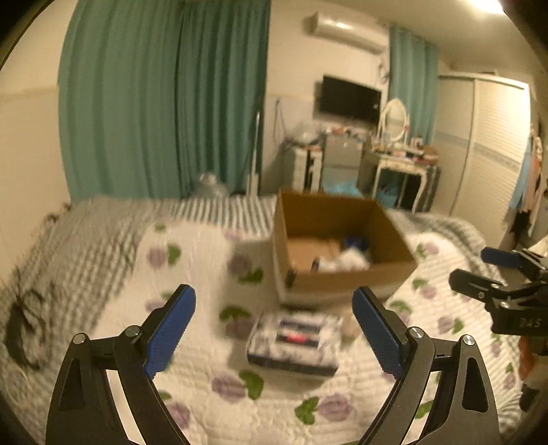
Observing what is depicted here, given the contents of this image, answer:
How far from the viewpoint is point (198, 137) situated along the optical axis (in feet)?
6.346

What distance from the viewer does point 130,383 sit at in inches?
1.62

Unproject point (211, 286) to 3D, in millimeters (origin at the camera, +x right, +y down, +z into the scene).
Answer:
(-104, 96, 340)

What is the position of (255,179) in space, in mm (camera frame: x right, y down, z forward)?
(-171, -513, 2112)

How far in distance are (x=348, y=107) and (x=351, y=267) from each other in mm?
2133

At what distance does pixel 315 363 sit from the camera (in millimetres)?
201

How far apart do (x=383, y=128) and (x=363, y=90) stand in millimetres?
499

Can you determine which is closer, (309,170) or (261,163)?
(309,170)

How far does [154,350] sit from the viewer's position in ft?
0.199

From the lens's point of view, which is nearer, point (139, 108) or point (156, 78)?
point (139, 108)

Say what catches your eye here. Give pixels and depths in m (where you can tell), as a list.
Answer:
- wardrobe (493, 147)
- open cardboard box (343, 281): 0.257 m
- wrapped pack (295, 339): 0.225 m

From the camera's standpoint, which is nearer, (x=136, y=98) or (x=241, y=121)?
(x=136, y=98)

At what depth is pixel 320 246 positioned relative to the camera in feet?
1.396

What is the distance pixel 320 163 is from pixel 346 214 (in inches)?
58.95

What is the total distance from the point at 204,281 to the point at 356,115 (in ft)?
7.442

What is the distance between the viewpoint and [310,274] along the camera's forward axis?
0.788ft

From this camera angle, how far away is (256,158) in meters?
2.106

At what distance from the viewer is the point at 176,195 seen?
2.004 meters
